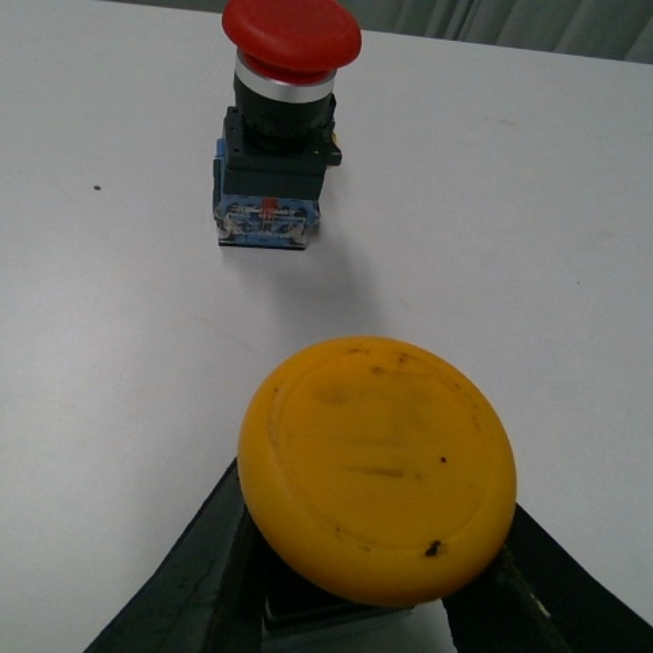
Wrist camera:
Compared with 2 cm, is the yellow button wider?
Answer: yes
Is the red cap at (x=294, y=41) supposed to come closer to the camera or go farther from the camera to get to the yellow button?
Answer: closer
vertically in the picture, does the yellow button go down or up to reach the red cap at (x=294, y=41)?
Answer: up
